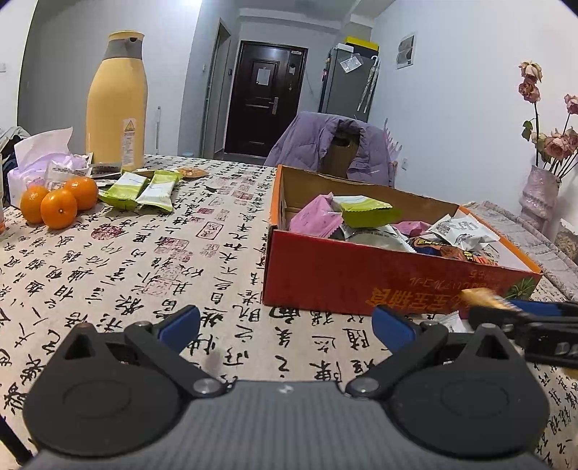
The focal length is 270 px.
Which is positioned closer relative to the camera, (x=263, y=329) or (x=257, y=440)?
(x=257, y=440)

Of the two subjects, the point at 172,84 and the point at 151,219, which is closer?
the point at 151,219

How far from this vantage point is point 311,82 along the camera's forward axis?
4002 mm

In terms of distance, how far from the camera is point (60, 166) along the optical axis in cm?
28.7

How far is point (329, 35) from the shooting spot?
3534 mm

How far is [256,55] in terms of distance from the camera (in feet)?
12.37

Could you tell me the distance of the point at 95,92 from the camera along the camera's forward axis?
362 millimetres

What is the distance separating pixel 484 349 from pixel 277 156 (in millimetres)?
1216

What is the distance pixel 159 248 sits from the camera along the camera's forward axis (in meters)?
0.26

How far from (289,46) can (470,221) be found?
15.373 feet

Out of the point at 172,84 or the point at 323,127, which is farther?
the point at 172,84

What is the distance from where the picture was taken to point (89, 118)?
387 mm

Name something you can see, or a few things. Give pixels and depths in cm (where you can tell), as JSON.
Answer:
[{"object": "tall yellow flask", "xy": [117, 105], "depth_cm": 39.2}, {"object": "flower vase", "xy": [542, 192]}, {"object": "tissue pack", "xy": [43, 156]}, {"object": "purple jacket", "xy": [301, 141], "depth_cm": 115.3}]

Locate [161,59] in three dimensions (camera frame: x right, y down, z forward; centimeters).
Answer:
(-123.6, -179.1, 200.4)

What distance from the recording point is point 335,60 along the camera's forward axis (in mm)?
2474

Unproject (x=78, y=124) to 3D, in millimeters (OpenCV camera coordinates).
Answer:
(-2375, -1330, 2186)

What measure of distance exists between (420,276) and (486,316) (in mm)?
72

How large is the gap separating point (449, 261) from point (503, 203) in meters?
1.04
